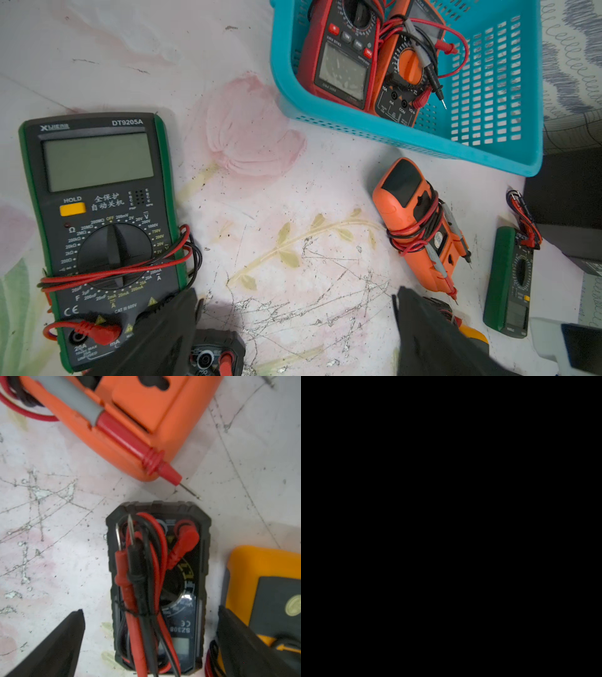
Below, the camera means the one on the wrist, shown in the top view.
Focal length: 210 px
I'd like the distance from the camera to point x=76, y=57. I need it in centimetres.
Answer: 17.8
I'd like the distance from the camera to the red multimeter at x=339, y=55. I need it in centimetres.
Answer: 21.5
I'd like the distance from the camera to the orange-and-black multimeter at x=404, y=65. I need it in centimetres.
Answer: 26.5
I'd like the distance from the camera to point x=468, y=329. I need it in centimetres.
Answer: 31.6
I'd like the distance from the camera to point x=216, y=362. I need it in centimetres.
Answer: 17.5
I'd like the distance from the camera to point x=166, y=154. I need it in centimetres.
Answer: 17.8
